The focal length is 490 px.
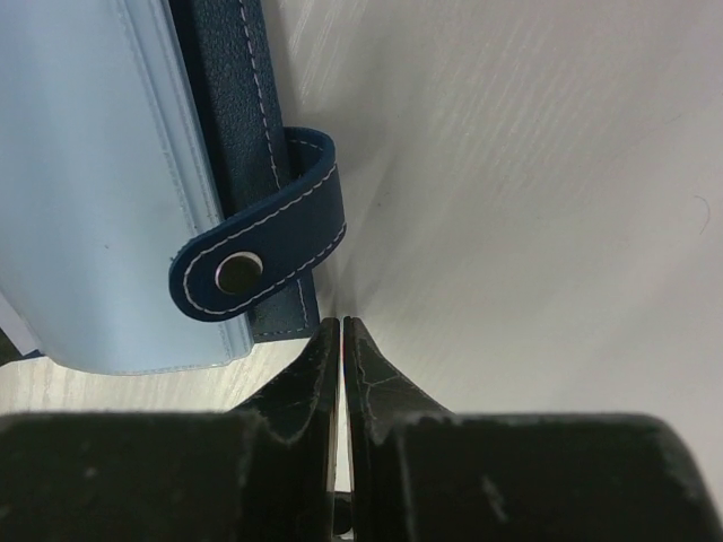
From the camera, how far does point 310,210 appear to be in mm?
102

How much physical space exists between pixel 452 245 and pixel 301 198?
0.059 meters

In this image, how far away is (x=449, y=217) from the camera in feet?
0.448

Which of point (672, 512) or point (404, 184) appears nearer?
point (672, 512)

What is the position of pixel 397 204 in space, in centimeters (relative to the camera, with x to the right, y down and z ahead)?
(0.9, -1.8, 13.2)

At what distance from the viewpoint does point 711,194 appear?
0.143m

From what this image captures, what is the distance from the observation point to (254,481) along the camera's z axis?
0.033 m

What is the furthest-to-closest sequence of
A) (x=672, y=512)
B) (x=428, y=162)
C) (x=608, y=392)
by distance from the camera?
(x=608, y=392)
(x=428, y=162)
(x=672, y=512)

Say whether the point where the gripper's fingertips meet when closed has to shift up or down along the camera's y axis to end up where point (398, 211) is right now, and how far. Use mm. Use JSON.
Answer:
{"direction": "up", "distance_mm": 33}

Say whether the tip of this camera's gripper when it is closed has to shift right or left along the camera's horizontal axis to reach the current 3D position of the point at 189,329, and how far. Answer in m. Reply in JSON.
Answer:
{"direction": "left", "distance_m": 0.038}

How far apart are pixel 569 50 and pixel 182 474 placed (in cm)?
11.9

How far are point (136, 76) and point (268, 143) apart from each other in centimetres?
2.8

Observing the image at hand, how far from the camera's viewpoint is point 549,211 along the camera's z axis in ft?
0.458

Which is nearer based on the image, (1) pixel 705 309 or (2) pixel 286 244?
(2) pixel 286 244

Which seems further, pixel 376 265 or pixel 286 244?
pixel 376 265

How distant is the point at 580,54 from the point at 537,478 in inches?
4.34

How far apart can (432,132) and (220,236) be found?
5.9 cm

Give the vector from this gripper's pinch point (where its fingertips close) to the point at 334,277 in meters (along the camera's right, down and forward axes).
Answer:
(-0.001, -0.015, -0.005)

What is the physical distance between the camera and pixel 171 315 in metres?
0.121

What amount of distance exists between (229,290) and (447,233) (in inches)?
2.64

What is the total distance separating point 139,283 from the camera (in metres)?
0.114

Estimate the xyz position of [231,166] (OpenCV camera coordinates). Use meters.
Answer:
(-0.028, -0.022, 0.103)

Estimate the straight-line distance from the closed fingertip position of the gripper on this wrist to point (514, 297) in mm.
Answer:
57

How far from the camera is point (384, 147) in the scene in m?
0.121

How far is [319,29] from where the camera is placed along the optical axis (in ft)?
0.338

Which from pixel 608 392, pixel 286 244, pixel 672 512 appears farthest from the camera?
pixel 608 392

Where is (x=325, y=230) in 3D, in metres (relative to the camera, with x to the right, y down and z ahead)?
(-0.008, -0.009, 0.106)
